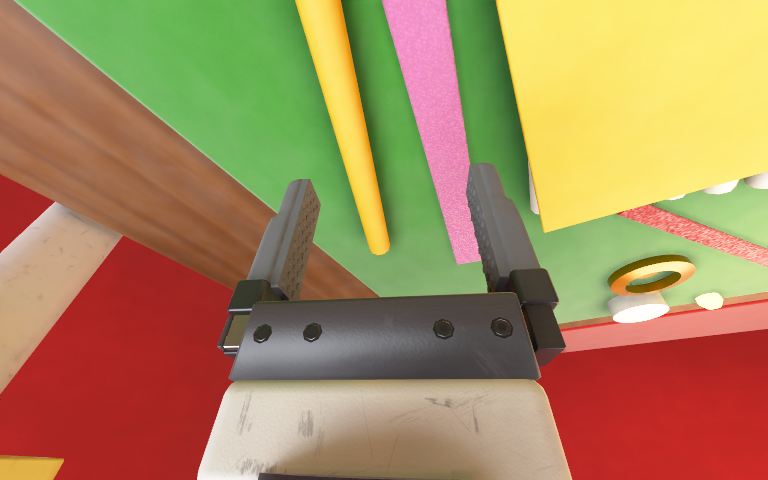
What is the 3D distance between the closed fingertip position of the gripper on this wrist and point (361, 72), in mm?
145

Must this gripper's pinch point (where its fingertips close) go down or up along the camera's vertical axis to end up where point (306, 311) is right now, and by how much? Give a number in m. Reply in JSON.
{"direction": "down", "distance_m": 0.043}

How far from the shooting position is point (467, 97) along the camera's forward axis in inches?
9.29

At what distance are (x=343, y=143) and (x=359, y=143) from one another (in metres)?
0.01

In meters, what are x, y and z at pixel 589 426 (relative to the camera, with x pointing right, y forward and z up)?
(1.020, 1.393, -0.925)

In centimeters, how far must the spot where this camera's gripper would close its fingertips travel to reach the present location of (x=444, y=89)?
14.7

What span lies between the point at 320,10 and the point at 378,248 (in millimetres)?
244

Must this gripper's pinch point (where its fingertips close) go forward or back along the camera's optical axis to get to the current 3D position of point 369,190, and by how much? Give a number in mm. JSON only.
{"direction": "forward", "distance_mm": 157}

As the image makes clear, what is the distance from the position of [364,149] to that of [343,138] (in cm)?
2.2

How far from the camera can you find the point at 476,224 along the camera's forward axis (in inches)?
4.25

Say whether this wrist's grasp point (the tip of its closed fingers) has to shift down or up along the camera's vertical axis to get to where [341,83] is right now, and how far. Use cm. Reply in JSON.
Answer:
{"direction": "up", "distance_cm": 8.9}

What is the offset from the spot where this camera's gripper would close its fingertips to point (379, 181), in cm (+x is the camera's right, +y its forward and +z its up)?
(-0.7, 18.1, 4.0)

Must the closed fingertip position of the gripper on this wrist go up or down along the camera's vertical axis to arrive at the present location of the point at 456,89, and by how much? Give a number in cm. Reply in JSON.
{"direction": "up", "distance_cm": 9.7}

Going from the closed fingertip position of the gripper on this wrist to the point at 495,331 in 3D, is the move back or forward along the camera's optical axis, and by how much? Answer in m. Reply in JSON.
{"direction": "back", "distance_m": 0.065}

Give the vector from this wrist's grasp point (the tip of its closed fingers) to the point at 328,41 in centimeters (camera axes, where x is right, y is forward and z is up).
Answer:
(-3.9, 5.6, 10.5)

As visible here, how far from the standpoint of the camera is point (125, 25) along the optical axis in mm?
202

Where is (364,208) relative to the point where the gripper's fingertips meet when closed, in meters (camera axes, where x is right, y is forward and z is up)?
(-0.024, 0.176, 0.009)

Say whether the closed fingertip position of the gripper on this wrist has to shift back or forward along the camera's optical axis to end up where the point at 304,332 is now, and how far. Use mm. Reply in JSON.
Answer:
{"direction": "back", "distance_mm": 59}

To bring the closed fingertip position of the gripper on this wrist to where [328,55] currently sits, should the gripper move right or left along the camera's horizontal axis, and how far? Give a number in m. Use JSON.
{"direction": "left", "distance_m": 0.040}

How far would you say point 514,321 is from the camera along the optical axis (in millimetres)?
64
